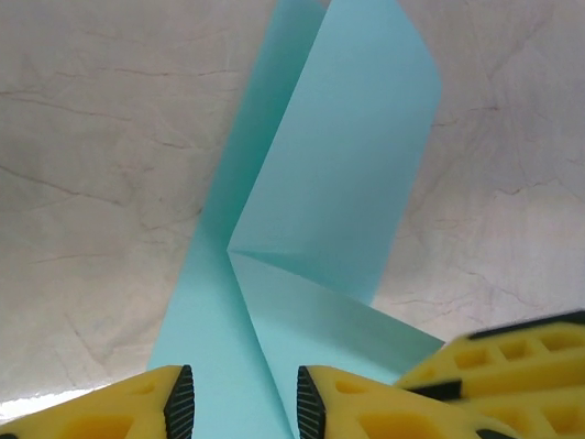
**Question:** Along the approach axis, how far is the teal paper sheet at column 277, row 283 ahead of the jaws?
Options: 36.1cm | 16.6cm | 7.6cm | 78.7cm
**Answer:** 7.6cm

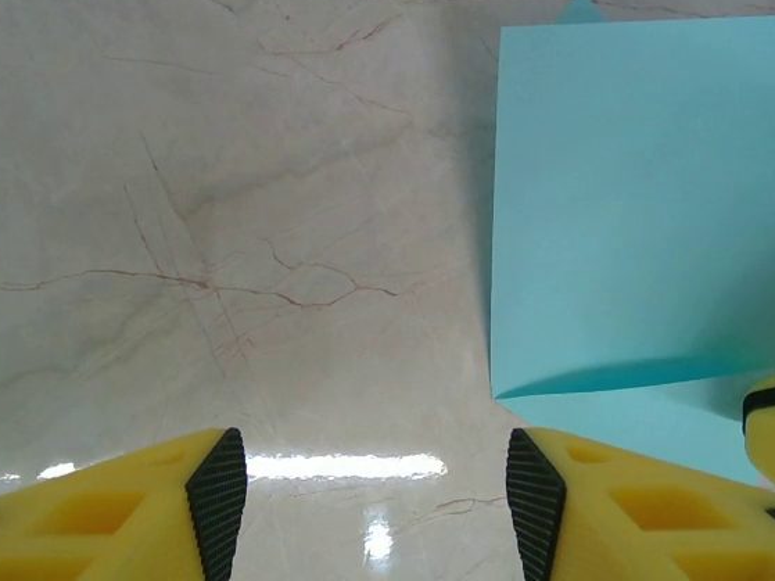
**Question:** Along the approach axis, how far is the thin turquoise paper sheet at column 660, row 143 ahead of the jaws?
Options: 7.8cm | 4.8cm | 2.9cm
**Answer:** 7.8cm

